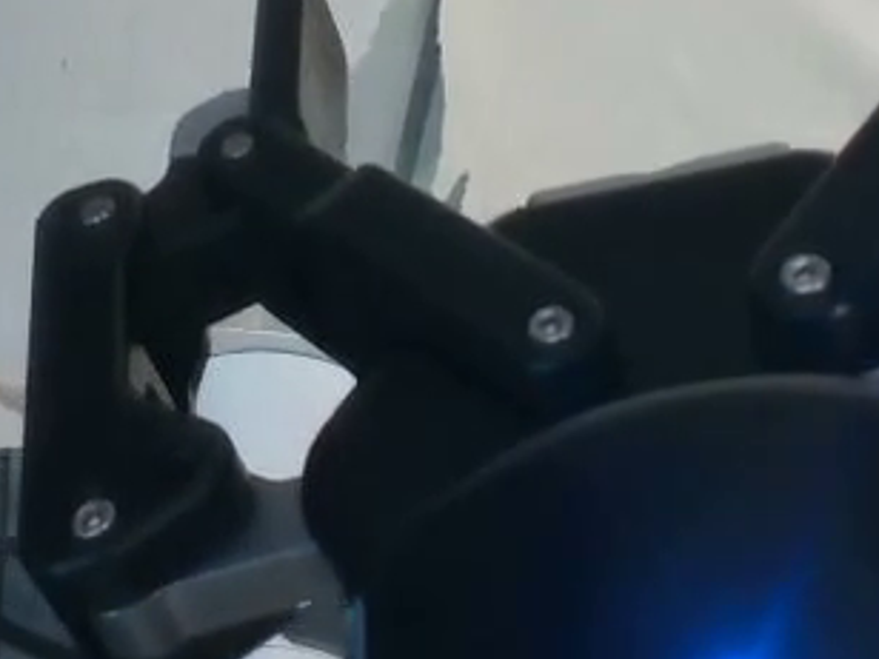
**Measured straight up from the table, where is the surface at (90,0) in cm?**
Approximately 0.0 centimeters

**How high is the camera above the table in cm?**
Approximately 55.9 centimeters

